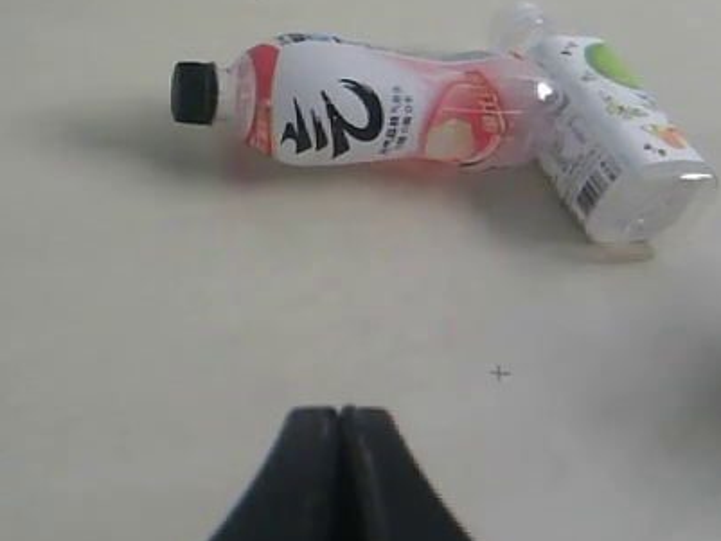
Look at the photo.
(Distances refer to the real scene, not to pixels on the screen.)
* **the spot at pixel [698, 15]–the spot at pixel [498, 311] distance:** 432 mm
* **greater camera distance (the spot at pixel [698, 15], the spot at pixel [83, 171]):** the spot at pixel [698, 15]
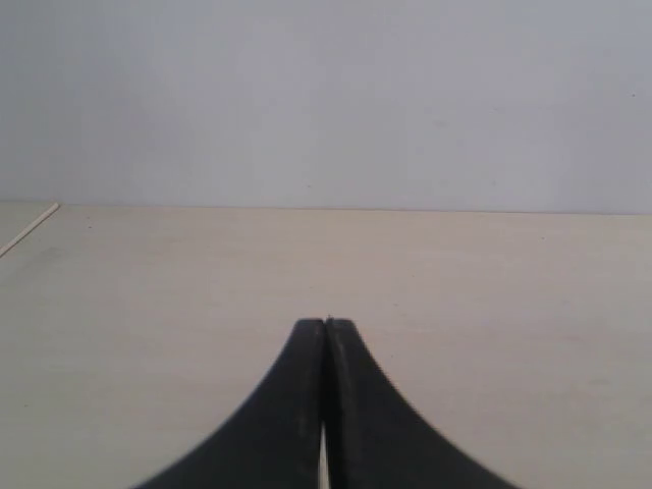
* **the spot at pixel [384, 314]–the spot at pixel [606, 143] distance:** 394 mm
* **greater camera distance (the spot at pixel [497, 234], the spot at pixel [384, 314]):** the spot at pixel [497, 234]
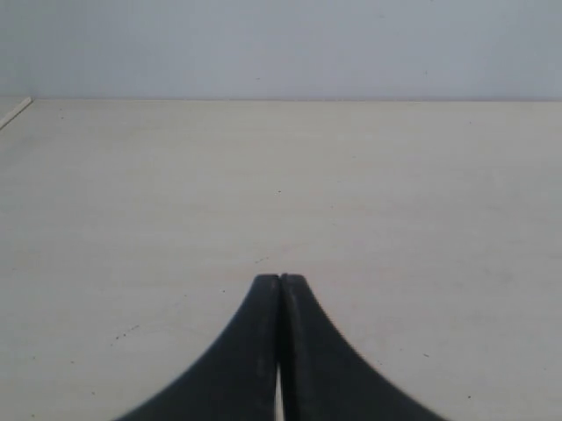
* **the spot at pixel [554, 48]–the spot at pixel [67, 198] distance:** 676 mm
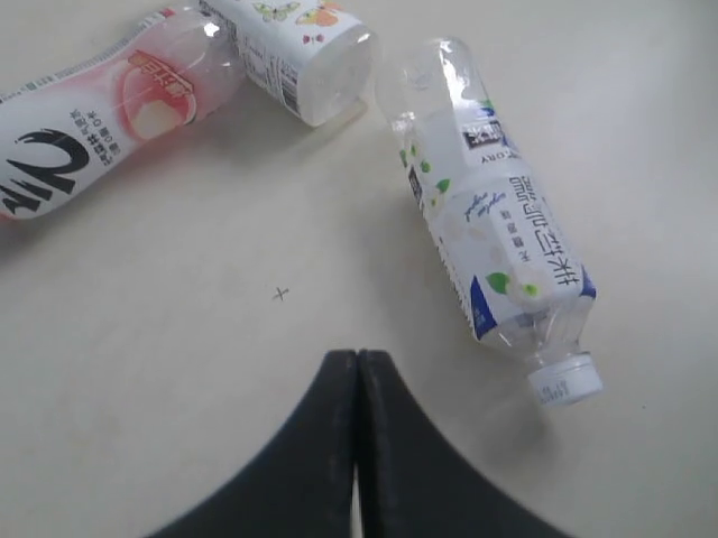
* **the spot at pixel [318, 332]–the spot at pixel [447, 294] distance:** 77 mm
